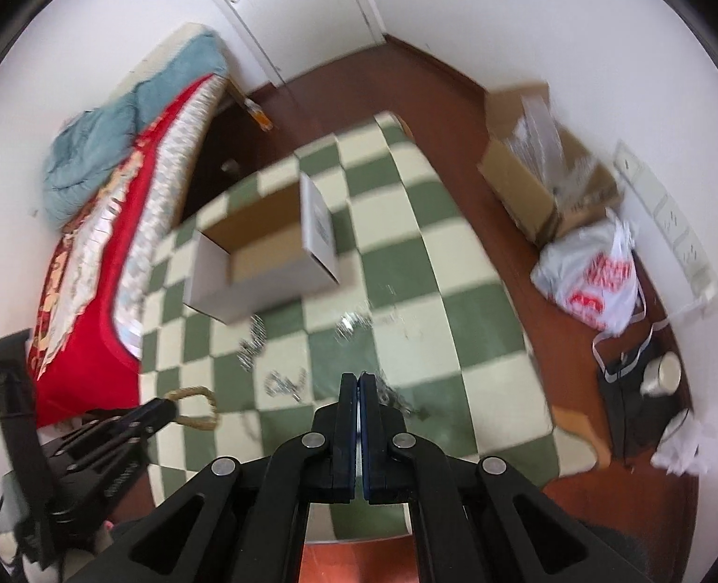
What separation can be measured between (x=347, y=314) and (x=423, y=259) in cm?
10.0

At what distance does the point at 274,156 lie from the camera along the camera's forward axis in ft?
4.18

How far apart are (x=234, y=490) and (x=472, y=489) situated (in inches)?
2.41

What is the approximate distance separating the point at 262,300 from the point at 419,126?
104.8 centimetres

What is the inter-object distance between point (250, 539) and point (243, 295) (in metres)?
0.30

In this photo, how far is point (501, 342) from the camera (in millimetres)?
242

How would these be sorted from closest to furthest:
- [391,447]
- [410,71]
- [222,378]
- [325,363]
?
[391,447] < [325,363] < [222,378] < [410,71]

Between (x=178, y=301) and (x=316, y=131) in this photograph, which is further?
(x=316, y=131)

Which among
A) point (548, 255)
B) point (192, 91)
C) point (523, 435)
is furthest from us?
point (192, 91)

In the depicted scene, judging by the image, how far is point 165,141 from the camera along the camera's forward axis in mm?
822

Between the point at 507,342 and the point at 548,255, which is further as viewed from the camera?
the point at 548,255

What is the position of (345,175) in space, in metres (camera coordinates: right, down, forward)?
(-0.019, -0.167, 0.394)

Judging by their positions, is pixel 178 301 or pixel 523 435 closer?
pixel 523 435

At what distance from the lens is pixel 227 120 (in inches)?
70.93

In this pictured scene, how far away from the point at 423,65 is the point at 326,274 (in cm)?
167.1

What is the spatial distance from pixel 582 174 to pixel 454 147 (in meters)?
0.52

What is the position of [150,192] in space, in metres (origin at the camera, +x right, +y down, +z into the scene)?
(-0.621, -0.309, 0.664)

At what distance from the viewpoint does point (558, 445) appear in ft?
0.61

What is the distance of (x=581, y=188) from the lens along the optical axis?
0.54 meters

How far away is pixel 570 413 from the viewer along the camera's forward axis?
25.4cm

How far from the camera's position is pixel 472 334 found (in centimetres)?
25.4

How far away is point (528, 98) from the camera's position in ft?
1.85

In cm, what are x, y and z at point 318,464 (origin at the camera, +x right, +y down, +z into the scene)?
(-1.1, 4.8, 6.9)
